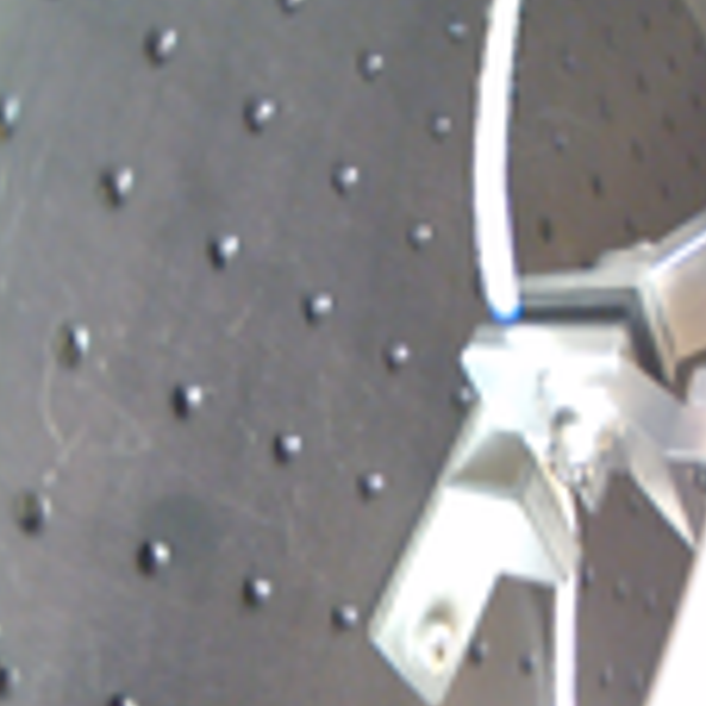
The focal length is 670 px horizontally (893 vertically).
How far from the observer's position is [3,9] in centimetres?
10.9

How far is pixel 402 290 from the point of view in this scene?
167 mm

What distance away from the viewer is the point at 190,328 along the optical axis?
0.132 meters

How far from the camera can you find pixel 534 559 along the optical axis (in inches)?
6.40

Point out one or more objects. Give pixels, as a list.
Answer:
- board (509, 171)

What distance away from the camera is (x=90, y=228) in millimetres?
120

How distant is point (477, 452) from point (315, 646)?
59 mm

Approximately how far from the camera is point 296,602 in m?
0.146

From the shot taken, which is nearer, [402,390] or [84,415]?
[84,415]

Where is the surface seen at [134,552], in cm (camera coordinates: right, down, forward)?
(-4.3, 2.9, 12.4)

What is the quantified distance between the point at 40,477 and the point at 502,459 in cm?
11.2

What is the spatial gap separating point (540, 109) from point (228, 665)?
0.515 feet

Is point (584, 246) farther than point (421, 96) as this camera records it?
Yes

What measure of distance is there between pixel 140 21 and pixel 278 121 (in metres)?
0.035

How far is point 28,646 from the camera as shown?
110 millimetres

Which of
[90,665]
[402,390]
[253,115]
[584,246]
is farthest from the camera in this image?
[584,246]

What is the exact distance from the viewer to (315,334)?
0.151m

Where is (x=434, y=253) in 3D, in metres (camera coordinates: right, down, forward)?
(0.021, -0.020, 0.174)
